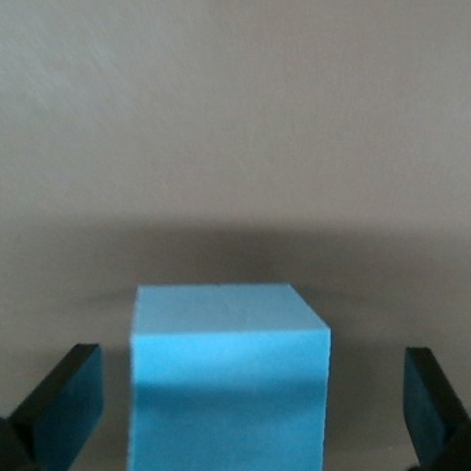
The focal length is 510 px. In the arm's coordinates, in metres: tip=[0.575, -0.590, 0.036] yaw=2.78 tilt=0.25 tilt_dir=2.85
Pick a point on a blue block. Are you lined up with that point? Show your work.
Blue block: at (232, 359)
Going straight down, the gripper lands at: (255, 357)
Gap right in the image ≈ -0.008 m
Gap up in the image ≈ 0.003 m
Image right, in the arm's axes = (cos(yaw), sin(yaw)) = (cos(2.78), sin(2.78)) = (-0.935, 0.354)
Image up, in the arm's axes = (-sin(yaw), cos(yaw)) = (-0.354, -0.935)
Move = gap right × image right + gap up × image up = -0.008 × (-0.935, 0.354) + 0.003 × (-0.354, -0.935) = (0.006, -0.006) m
New position = tip + move = (0.575, -0.590) + (0.006, -0.006) = (0.581, -0.596) m
Length of the move = √(0.006² + (-0.006)²) = 0.008 m
Lined up (within 0.02 m)? 0.008 < 0.02, so yes
